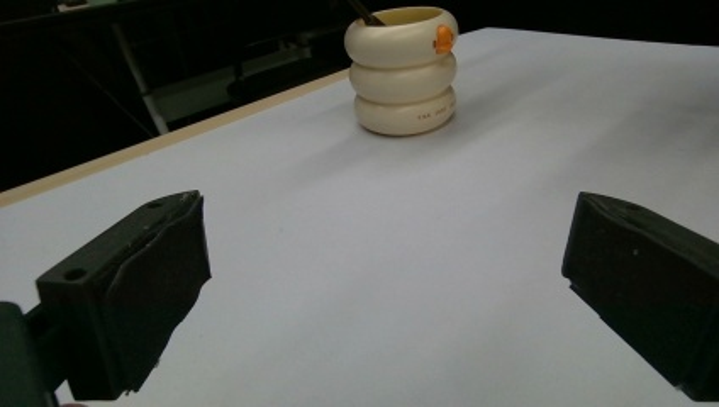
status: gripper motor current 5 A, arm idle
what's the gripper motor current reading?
5 A
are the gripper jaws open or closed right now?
open, nothing between them
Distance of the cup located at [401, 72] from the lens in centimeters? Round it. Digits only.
32
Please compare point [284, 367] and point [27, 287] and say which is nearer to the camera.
point [284, 367]
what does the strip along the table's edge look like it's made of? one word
wood
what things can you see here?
a cream ringed cup with a dark stick in it on a white table, plus two dark gripper fingers.
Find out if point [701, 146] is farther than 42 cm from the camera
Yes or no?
No
